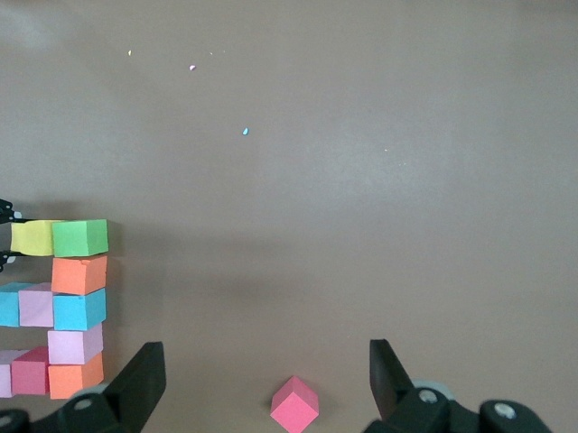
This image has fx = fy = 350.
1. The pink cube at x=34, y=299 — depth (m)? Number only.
0.599
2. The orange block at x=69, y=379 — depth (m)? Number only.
0.600
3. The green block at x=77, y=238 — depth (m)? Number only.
0.582
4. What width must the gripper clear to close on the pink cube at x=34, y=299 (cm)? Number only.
5.8
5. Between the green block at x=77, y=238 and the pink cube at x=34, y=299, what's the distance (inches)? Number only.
5.4
